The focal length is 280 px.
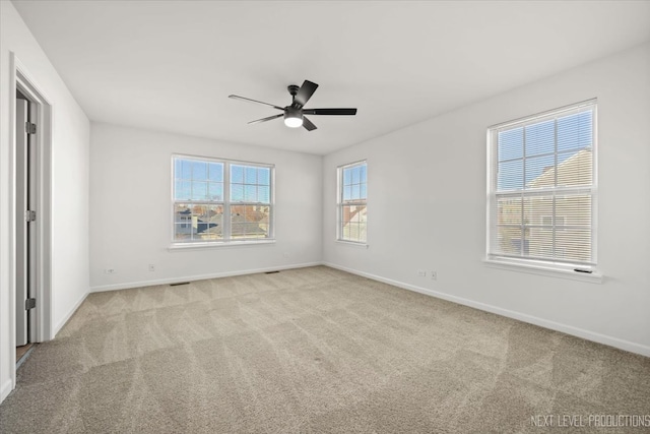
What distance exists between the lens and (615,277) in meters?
2.61

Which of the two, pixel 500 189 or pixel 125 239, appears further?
pixel 125 239

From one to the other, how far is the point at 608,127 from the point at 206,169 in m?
5.81

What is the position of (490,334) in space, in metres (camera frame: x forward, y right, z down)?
(2.89, 1.73, 1.23)

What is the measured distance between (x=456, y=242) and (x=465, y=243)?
5.3 inches

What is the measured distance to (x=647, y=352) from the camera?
2.42 metres

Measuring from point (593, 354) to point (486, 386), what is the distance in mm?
1321

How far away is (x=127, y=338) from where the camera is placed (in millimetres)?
2775

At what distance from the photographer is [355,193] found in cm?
600

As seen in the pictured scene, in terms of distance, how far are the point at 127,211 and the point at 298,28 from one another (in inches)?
167

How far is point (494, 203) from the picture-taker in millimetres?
3607

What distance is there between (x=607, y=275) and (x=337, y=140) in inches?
171

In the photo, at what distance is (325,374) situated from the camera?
2.17m

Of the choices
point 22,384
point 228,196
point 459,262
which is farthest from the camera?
point 228,196

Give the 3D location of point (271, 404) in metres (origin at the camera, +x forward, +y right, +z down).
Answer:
(1.83, -0.35, 1.24)

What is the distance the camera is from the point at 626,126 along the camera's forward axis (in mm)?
2553

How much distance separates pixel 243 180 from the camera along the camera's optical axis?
19.3 ft

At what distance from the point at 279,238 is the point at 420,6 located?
5.00 m

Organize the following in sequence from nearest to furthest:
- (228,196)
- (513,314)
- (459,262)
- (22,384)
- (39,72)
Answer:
(22,384) < (39,72) < (513,314) < (459,262) < (228,196)

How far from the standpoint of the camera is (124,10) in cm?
208

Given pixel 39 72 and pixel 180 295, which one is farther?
pixel 180 295

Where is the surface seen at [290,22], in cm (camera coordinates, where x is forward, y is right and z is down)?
(221, -27, -155)
